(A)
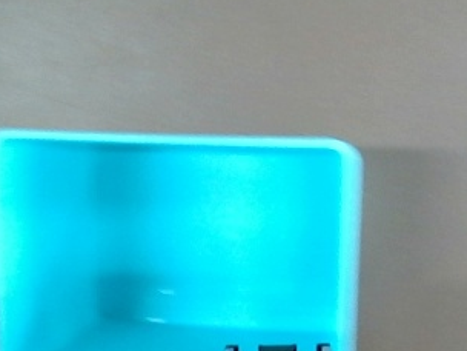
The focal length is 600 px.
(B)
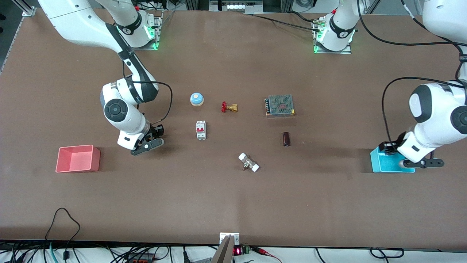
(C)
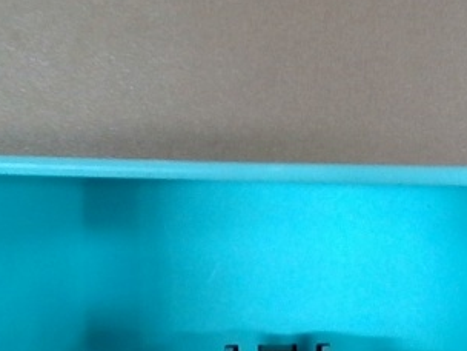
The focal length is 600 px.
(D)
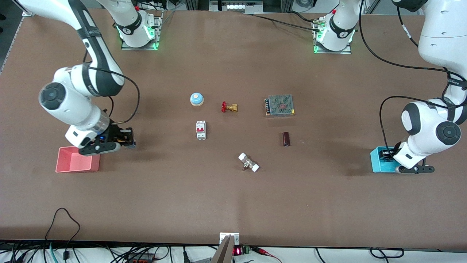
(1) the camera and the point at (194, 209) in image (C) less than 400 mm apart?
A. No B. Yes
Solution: B.
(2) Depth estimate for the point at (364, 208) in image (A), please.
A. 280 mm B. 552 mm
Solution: A.
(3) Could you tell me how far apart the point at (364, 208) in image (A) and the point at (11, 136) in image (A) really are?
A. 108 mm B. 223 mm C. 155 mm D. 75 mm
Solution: C.
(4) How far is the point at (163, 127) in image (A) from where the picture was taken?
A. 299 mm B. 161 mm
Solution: A.
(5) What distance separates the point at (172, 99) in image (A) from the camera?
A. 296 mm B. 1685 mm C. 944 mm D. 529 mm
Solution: A.
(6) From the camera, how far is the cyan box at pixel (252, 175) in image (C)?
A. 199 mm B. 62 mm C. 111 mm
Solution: C.
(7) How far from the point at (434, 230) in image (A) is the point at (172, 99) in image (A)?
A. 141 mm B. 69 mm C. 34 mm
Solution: A.
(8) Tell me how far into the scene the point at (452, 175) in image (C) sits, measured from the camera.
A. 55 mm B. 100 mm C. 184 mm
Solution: B.
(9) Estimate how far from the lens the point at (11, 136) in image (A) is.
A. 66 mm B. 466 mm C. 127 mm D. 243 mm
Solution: D.
